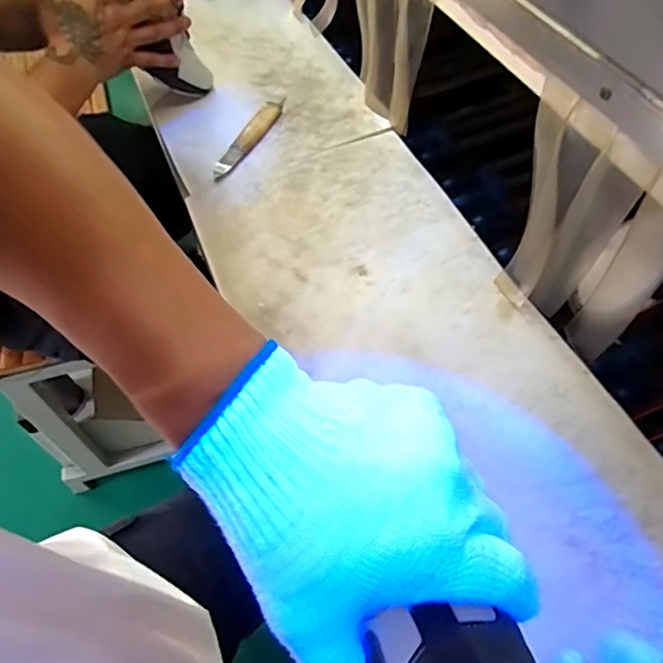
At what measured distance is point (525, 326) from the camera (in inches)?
22.55

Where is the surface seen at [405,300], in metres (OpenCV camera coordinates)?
(0.079, -0.033, 0.602)

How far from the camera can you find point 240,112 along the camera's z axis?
0.80 m

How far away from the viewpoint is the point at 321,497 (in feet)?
0.70

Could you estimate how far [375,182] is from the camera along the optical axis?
71.3 centimetres

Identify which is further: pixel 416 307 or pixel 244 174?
pixel 244 174

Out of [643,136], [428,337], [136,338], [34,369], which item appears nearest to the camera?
[136,338]

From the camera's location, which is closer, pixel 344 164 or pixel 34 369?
pixel 344 164

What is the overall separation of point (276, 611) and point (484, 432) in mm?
328

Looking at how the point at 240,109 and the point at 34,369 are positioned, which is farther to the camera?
the point at 34,369

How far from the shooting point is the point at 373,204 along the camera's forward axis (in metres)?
0.69

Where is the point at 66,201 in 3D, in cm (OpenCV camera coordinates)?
(-10.8, -5.3, 22.8)

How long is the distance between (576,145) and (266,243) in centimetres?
34.8

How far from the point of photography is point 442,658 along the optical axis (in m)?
0.21

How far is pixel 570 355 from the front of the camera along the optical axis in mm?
549

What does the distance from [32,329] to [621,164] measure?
77.6 cm

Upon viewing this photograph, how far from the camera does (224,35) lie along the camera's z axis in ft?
3.32

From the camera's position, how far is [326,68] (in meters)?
0.87

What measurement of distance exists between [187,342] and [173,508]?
0.48 metres

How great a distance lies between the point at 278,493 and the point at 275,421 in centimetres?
2.9

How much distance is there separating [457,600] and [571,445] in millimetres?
327

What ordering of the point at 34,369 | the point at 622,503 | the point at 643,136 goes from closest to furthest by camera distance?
the point at 643,136 → the point at 622,503 → the point at 34,369

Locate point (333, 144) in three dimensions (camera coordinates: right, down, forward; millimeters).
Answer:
(3, -254, 762)
